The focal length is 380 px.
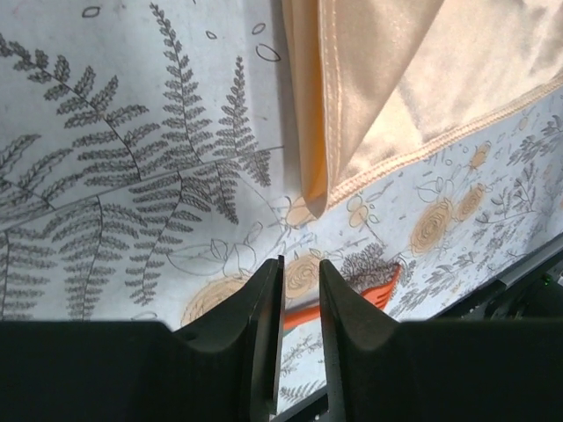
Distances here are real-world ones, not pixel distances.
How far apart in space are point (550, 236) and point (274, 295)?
431 mm

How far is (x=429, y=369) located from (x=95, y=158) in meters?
0.106

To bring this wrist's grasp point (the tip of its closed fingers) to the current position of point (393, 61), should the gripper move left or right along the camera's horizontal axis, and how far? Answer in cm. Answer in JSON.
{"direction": "right", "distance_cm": 3.5}

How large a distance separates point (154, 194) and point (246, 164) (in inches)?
1.34

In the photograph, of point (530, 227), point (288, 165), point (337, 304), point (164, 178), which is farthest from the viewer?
point (530, 227)

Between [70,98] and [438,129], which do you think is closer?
[70,98]

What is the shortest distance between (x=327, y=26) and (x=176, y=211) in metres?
0.078

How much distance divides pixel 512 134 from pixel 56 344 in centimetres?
28.6

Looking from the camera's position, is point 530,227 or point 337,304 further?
point 530,227

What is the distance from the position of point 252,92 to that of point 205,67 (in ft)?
0.061

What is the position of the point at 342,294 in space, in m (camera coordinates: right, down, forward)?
(0.017, 0.023, 0.102)

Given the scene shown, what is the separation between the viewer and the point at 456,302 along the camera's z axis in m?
0.347

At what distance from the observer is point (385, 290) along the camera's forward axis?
237 millimetres

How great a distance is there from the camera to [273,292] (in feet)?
0.408

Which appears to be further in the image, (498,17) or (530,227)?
(530,227)

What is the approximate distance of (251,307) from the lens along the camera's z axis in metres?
0.093

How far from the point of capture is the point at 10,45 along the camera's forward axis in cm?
8.9

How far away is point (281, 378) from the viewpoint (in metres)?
0.225

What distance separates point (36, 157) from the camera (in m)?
0.102

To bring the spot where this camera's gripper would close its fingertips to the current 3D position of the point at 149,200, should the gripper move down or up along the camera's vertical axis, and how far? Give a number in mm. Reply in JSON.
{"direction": "up", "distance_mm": 24}

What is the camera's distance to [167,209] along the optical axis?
131mm

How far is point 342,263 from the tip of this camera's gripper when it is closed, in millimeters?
62

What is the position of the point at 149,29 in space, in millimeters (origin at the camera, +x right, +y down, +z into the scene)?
(-35, -48, 103)

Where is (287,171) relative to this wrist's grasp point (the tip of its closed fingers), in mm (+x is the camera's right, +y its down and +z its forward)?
(-5, -36, 4)

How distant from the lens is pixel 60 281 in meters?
0.122

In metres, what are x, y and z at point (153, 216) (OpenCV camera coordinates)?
(-0.043, 0.002, 0.129)

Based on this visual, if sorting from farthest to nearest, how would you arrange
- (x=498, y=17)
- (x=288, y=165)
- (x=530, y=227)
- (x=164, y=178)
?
(x=530, y=227), (x=498, y=17), (x=288, y=165), (x=164, y=178)
